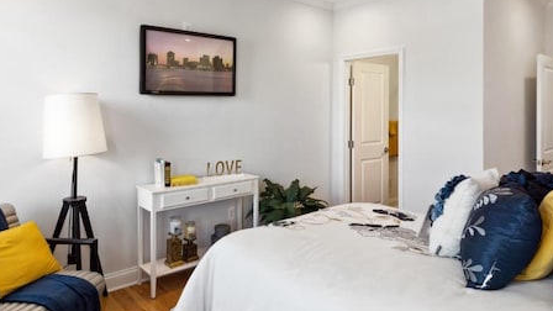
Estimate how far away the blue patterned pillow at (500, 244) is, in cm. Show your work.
Edges: (499, 185), (498, 289)
True size ~ 36.7 cm
Apparent size = sqrt((499 - 498)**2 + (289 - 185)**2) = 104 px
Focal length ~ 390 px
Depth = focal length * true size / apparent size = 390 * 36.7 / 104 = 137.6 cm
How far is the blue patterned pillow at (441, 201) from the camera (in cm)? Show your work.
Edges: (461, 174), (427, 219)
True size ~ 28.4 cm
Apparent size = sqrt((461 - 427)**2 + (219 - 174)**2) = 56 px
Depth = focal length * true size / apparent size = 390 * 28.4 / 56 = 197.8 cm
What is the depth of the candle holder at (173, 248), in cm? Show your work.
Edges: (173, 234), (173, 267)
True size ~ 26.7 cm
Apparent size = 267 - 234 = 33 px
Depth = focal length * true size / apparent size = 390 * 26.7 / 33 = 315.5 cm
